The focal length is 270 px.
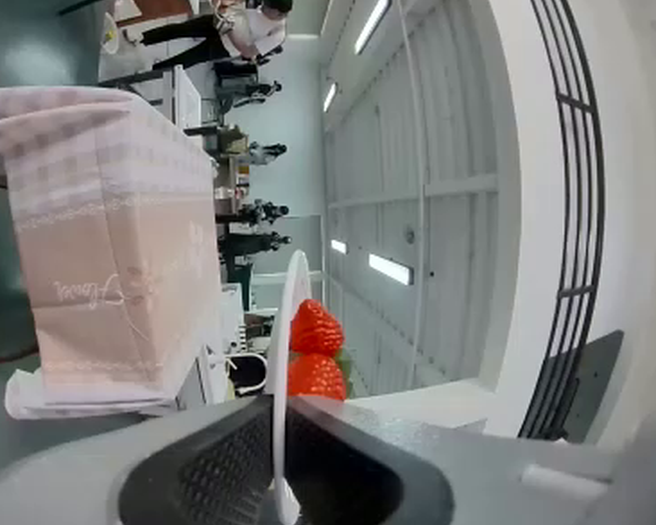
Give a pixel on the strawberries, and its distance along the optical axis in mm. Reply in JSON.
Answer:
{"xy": [310, 344], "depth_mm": 137}

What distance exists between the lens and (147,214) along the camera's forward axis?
1.432 feet

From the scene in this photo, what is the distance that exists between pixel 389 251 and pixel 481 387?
246.8cm

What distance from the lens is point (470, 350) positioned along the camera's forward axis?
2.455 m

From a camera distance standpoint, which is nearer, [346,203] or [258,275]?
[346,203]

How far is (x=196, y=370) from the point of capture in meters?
1.312

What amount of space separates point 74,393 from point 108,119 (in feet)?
1.903

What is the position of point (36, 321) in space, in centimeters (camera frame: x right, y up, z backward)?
(-62.6, -13.2, -37.6)

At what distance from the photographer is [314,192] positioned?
17.274ft

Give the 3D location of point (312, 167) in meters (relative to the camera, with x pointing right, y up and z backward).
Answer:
(-0.266, 1.870, -5.157)

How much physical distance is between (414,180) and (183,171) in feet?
9.951

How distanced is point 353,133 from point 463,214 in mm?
3158

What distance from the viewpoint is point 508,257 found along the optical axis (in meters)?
1.679

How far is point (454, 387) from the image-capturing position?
1893mm

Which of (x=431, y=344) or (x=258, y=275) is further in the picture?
(x=258, y=275)

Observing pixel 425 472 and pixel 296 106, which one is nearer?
pixel 425 472

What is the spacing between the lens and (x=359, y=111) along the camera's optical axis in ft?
14.622

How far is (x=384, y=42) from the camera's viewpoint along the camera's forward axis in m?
2.866
